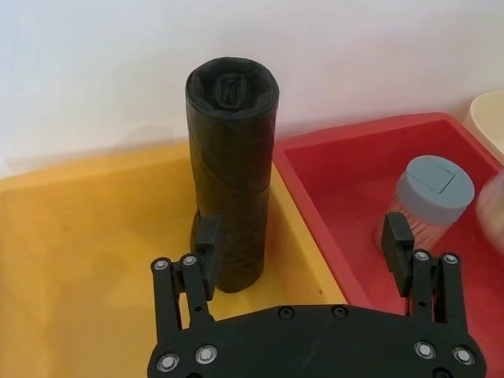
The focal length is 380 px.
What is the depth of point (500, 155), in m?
0.322
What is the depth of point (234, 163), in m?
0.181
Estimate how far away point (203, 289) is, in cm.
13.9
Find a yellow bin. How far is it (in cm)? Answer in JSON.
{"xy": [74, 276], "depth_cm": 26.4}
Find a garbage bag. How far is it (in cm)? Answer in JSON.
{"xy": [232, 167], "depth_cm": 18.2}
